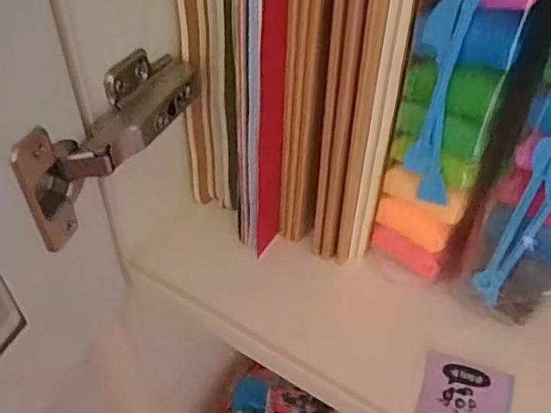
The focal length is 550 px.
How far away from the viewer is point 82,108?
243mm

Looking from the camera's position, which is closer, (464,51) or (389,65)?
(464,51)

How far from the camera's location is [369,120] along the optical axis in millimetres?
276

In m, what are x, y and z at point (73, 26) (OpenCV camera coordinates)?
(-0.083, -0.073, 0.223)

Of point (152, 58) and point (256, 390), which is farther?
point (256, 390)

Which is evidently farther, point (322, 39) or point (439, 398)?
point (439, 398)

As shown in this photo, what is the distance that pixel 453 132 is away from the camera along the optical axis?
0.261 meters

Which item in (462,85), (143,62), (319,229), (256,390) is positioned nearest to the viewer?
(462,85)

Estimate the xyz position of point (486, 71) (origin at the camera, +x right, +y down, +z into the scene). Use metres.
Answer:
(0.084, -0.054, 0.235)

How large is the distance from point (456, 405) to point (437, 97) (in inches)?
5.92

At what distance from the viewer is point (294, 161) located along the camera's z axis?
0.308m

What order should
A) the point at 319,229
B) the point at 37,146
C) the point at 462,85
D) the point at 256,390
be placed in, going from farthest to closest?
the point at 256,390, the point at 319,229, the point at 462,85, the point at 37,146

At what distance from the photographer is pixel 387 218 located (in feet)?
1.032

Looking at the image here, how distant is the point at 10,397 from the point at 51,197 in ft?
0.332

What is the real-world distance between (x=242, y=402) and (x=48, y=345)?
0.341 meters

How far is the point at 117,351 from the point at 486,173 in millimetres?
276

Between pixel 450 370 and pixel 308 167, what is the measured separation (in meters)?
0.129

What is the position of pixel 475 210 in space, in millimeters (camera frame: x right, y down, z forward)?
(98, 2, 283)

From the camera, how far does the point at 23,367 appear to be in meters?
0.257

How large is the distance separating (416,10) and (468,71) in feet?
0.109

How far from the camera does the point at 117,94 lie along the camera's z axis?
0.261 m

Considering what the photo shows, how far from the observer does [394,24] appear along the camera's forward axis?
0.244m

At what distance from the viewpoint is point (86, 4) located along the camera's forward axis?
22.6 cm
